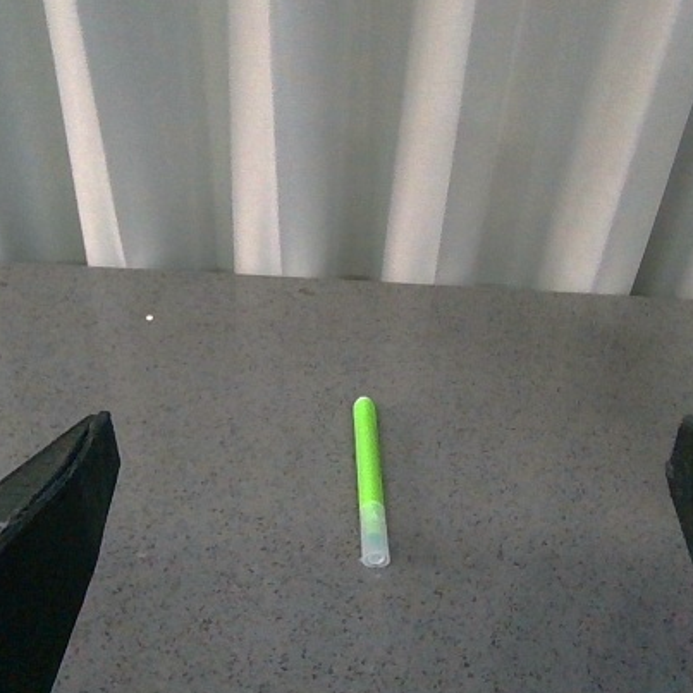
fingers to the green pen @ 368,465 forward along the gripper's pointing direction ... 25.5 centimetres.
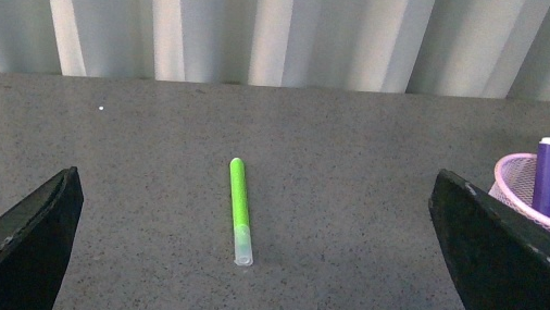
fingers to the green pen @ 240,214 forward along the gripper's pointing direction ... 23.5 centimetres.
